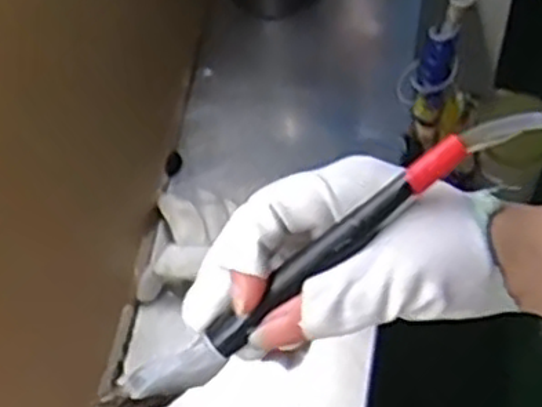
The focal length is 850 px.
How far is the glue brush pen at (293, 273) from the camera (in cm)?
32.9
